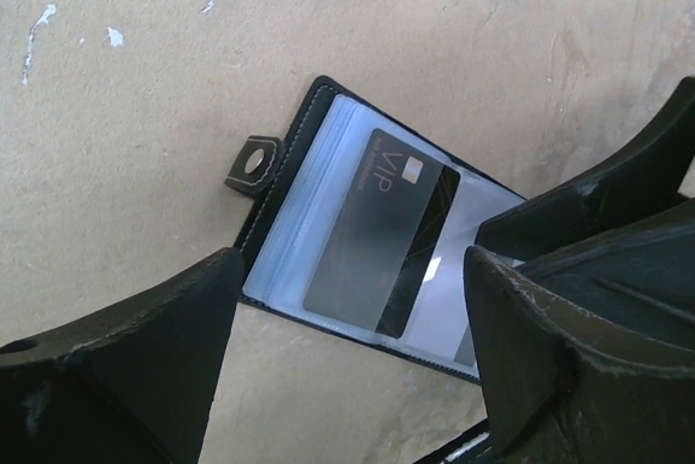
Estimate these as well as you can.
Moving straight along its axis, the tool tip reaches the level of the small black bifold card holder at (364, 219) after 4.6 centimetres.
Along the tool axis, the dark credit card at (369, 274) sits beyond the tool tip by 2.9 centimetres.
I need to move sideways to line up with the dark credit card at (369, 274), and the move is 0.5 centimetres right.
